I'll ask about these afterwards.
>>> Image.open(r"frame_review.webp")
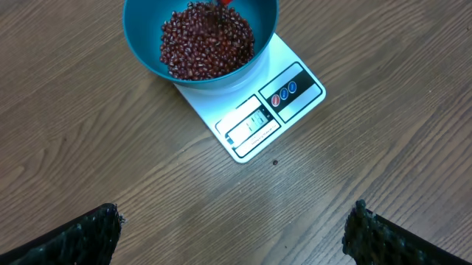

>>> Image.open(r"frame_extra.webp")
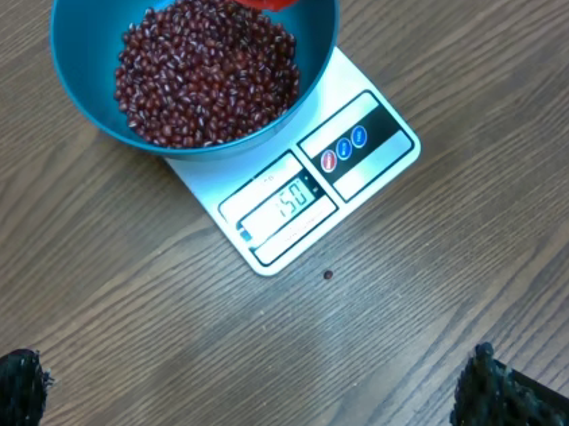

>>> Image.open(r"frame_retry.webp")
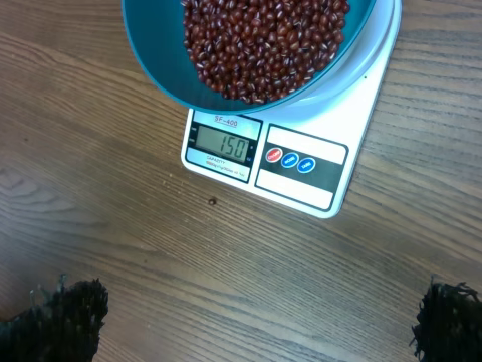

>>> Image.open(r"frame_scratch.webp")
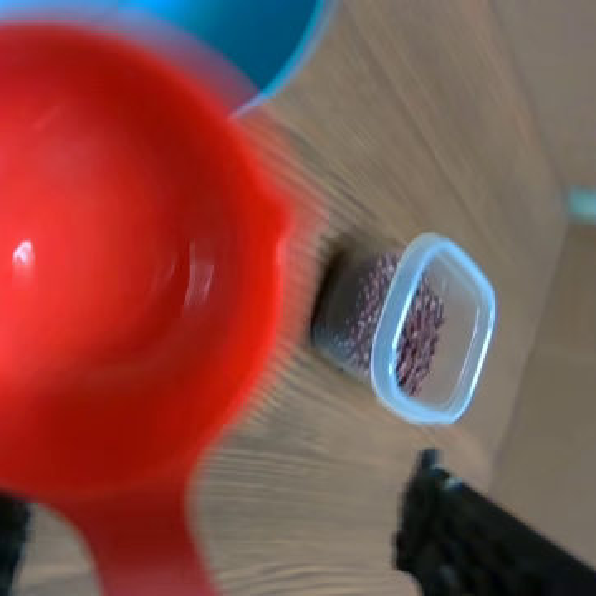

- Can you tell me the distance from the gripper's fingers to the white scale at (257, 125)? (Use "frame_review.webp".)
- roughly 0.219 meters
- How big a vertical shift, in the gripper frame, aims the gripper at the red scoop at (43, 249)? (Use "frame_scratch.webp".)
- Around 0.040 meters up, I think.
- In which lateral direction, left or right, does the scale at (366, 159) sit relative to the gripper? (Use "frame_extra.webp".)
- Easy: right.
